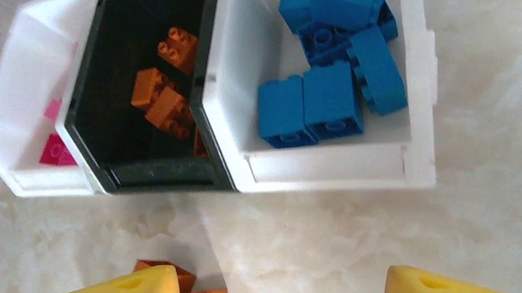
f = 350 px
If the image is revealed gradually from the bottom up, which of the blue brick seen at (332, 110) or the orange brick seen at (187, 279) appears last? The blue brick
Counting pixel columns from the left edge, does the blue brick seen at (332, 110) sit in a higher-numbered column than the orange brick seen at (187, 279)? Yes
